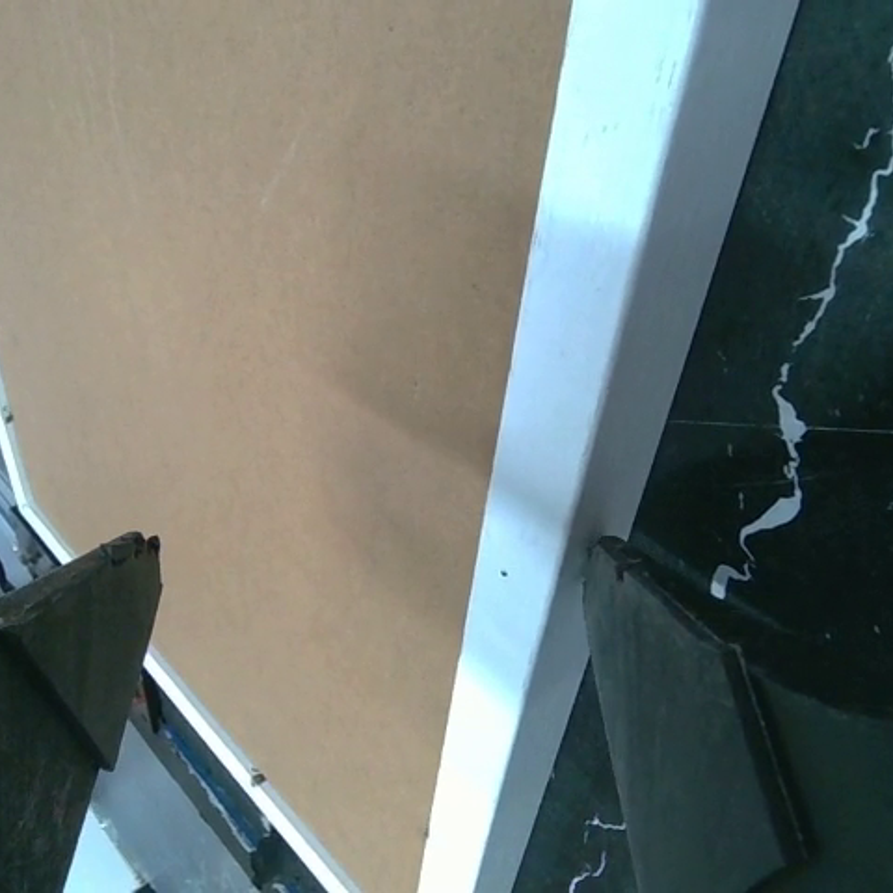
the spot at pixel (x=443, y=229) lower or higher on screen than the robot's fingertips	higher
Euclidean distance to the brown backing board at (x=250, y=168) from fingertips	0.094 m
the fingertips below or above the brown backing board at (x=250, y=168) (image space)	below
